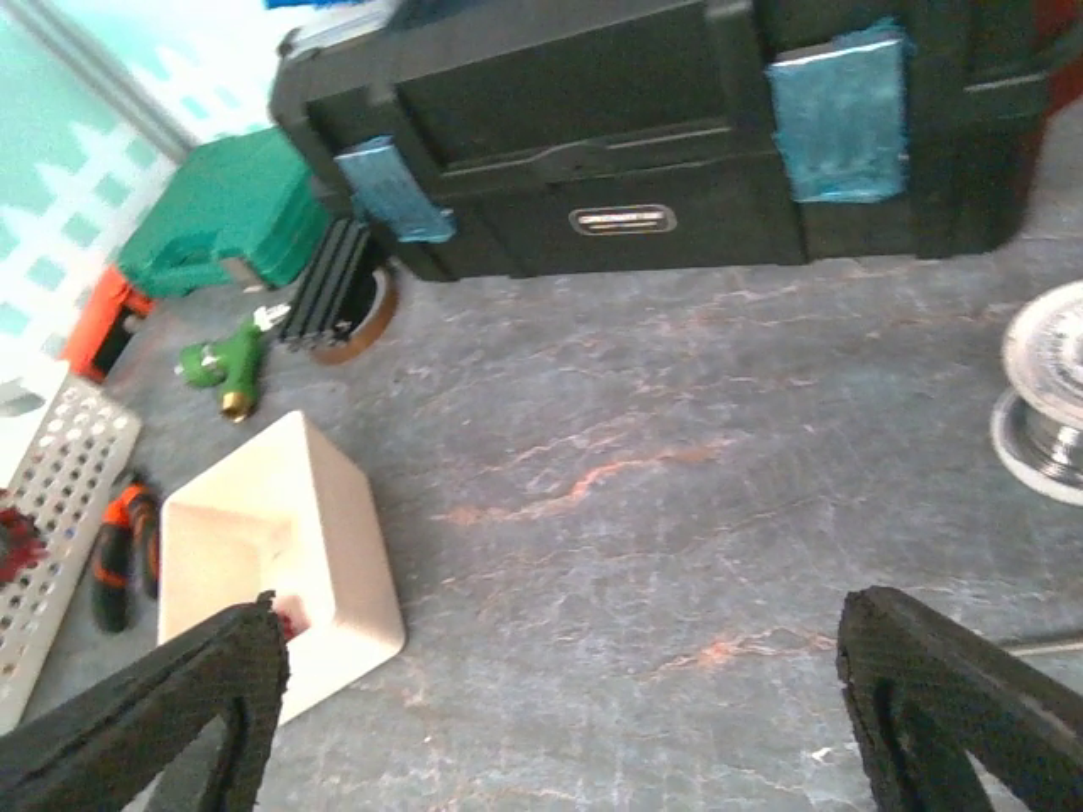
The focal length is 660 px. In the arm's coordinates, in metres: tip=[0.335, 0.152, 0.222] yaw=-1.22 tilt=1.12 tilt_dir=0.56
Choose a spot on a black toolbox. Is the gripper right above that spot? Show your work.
Black toolbox: pixel (550, 122)
Spot straight below the gripper: (766, 773)
Gap right in the image ≈ -0.033 m
Gap up in the image ≈ 0.268 m
Image right, in the arm's axes = (cos(yaw), sin(yaw)) = (cos(-1.22), sin(-1.22)) = (0.344, -0.939)
Image up, in the arm's axes = (-sin(yaw), cos(yaw)) = (0.939, 0.344)
Move = gap right × image right + gap up × image up = -0.033 × (0.344, -0.939) + 0.268 × (0.939, 0.344) = (0.240, 0.123) m
New position = tip + move = (0.335, 0.152) + (0.240, 0.123) = (0.575, 0.275) m
Distance to move = √(0.240² + 0.123²) = 0.270 m
Lined up (within 0.02 m)? 0.270 ≥ 0.02, so no
